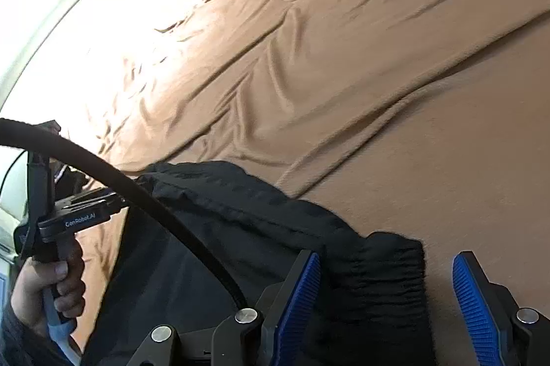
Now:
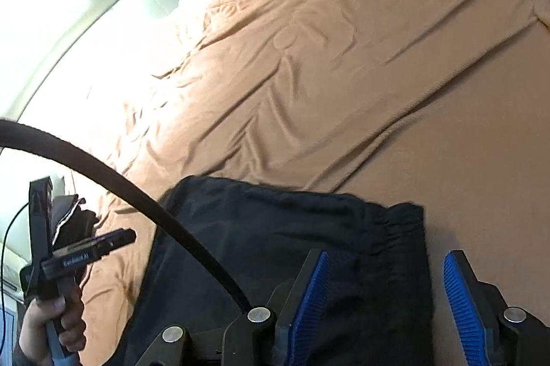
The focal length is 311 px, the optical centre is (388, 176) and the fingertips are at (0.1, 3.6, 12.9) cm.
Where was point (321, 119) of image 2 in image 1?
[324, 80]
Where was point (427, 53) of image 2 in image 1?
[460, 11]
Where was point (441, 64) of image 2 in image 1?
[476, 28]
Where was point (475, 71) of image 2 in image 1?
[518, 38]
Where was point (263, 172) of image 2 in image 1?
[247, 142]
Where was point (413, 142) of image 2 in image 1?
[437, 118]
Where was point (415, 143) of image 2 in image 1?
[440, 119]
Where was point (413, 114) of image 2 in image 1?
[440, 82]
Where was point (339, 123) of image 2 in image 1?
[345, 86]
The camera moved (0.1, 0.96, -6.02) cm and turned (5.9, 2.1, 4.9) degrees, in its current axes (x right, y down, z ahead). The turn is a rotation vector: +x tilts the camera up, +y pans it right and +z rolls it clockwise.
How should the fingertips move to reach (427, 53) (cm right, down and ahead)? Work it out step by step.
In image 1: (460, 11)
Lens distortion: too large to triangulate
Estimated depth ≈ 31.5 cm
Right of the camera ≈ 4.2 cm
Down from the camera ≈ -13.3 cm
From the fingertips = (right, down, depth) - fingertips = (4.2, -13.3, 31.5) - (0.1, 3.6, 12.9) = (4.1, -16.9, 18.6) cm
Between the fingers? no
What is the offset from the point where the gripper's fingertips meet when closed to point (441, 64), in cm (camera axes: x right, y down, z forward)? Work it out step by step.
In image 1: (476, 28)
Lens distortion: too large to triangulate
Estimated depth ≈ 29.8 cm
Right of the camera ≈ 5.4 cm
Down from the camera ≈ -11.4 cm
From the fingertips = (right, down, depth) - fingertips = (5.4, -11.4, 29.8) - (0.1, 3.6, 12.9) = (5.3, -15.0, 16.9) cm
Between the fingers? no
